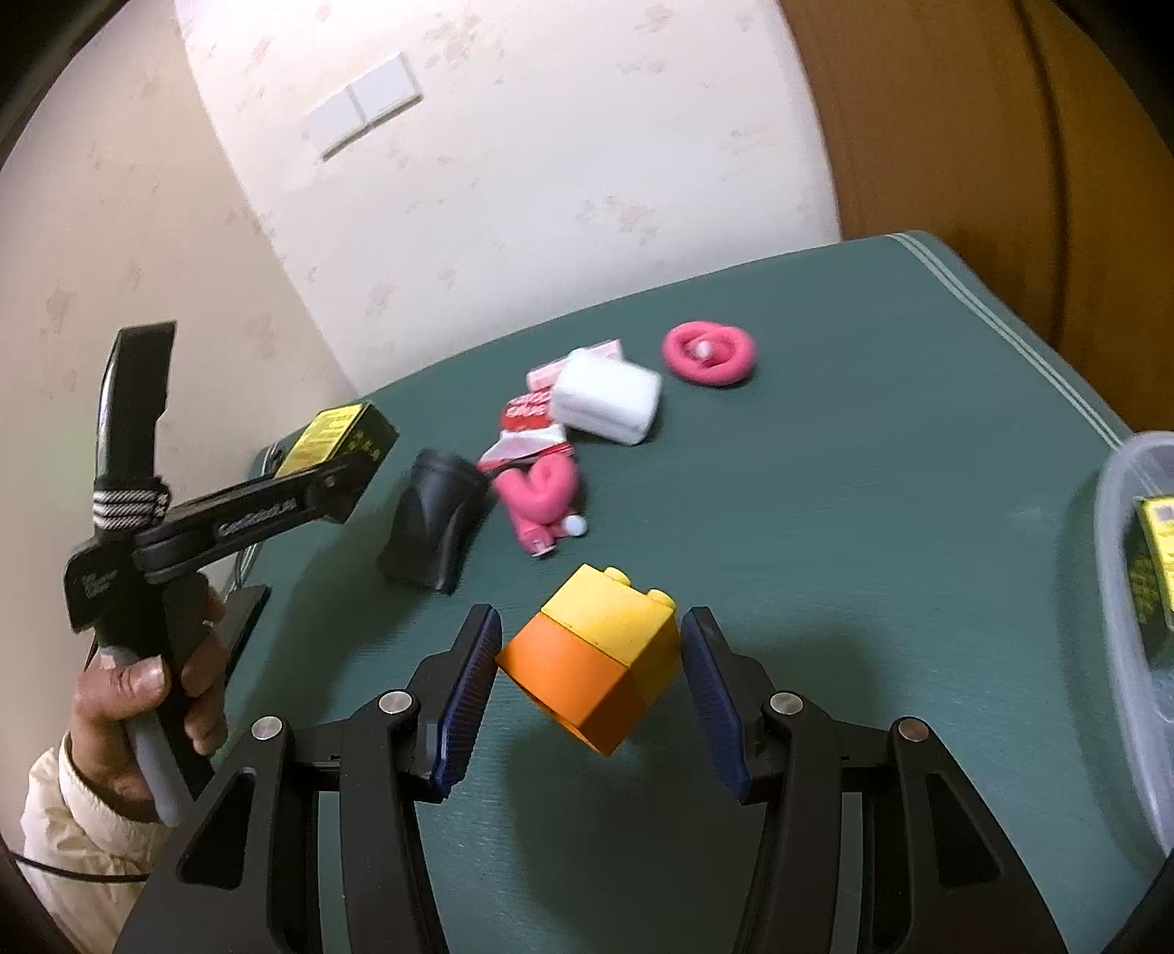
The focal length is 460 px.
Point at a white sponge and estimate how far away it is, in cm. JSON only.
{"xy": [609, 398], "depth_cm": 25.8}
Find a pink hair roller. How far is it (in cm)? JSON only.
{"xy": [536, 498], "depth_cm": 22.0}
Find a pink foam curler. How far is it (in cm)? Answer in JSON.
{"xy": [703, 352], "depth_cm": 26.9}
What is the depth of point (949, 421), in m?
0.189
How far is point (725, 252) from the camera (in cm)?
55.5
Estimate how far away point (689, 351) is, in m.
0.292
